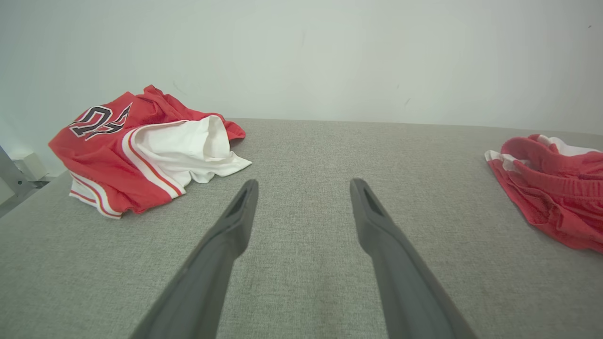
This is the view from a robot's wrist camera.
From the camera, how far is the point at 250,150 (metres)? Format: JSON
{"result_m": 0.321}
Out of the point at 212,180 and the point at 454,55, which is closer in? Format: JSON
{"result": "point at 212,180"}
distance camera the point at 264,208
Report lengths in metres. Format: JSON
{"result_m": 0.228}
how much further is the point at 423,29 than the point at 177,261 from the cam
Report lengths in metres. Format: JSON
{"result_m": 0.298}
